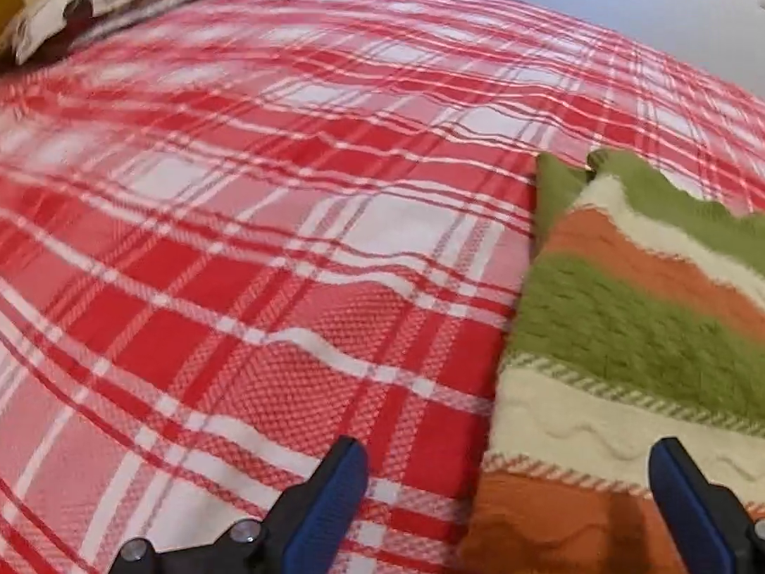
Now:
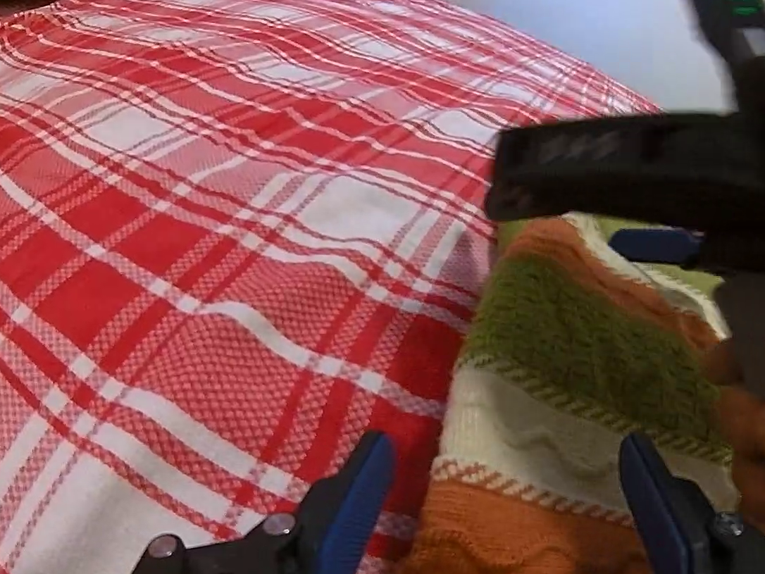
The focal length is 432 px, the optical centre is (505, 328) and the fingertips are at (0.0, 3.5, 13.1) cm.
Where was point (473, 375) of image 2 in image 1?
[515, 373]
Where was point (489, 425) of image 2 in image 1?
[531, 418]
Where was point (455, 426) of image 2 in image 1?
[500, 422]
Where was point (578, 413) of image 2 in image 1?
[617, 398]
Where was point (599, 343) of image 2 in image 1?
[636, 330]
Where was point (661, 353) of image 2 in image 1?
[699, 334]
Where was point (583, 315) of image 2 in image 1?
[619, 305]
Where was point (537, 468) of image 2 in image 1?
[577, 454]
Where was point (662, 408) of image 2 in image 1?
[700, 388]
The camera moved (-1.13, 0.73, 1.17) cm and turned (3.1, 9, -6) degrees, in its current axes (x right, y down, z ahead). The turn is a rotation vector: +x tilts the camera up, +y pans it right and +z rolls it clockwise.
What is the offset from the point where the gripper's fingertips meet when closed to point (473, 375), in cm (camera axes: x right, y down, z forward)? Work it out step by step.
Same point in image 1: (515, 373)
Lens distortion: small
Without the rotation = (515, 373) rotated by (-3.1, -9, 6) degrees = (441, 395)
Shift in x = 441 - 473 = -32 px
Pixels from centre = 441 - 505 = -64 px
Depth = (focal length * move right - pixels from centre * move ahead) / shift = (432 * (-1.13) - (-64) * 1.17) / (-32) = (-488.16 - (-74.88)) / (-32) = -413.28 / (-32) = 12.9 cm
Right of the camera = (x - centre x) * depth / focal length = (473 - 505) * 12.9 / 432 = -1.0 cm
Down from the camera = (y - centre y) * depth / focal length = (375 - 328) * 12.9 / 432 = 1.4 cm
Offset = (right, down, depth) - fingertips = (-1.0, 1.4, 12.9) - (0.0, 3.5, 13.1) = (-1.0, -2.1, -0.2) cm
If I closed now, would that point be between the fingertips? no
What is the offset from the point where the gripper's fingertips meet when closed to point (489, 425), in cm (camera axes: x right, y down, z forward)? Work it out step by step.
Same point in image 1: (531, 418)
Lens distortion: small
Without the rotation = (531, 418) rotated by (-3.1, -9, 6) degrees = (452, 442)
Shift in x = 452 - 489 = -37 px
Pixels from centre = 452 - 505 = -53 px
Depth = (focal length * move right - pixels from centre * move ahead) / shift = (432 * (-1.13) - (-53) * 1.17) / (-37) = (-488.16 - (-62.01)) / (-37) = -426.15 / (-37) = 11.5 cm
Right of the camera = (x - centre x) * depth / focal length = (489 - 505) * 11.5 / 432 = -0.4 cm
Down from the camera = (y - centre y) * depth / focal length = (425 - 328) * 11.5 / 432 = 2.6 cm
Offset = (right, down, depth) - fingertips = (-0.4, 2.6, 11.5) - (0.0, 3.5, 13.1) = (-0.4, -0.9, -1.6) cm
If I closed now, would that point be between the fingertips? maybe
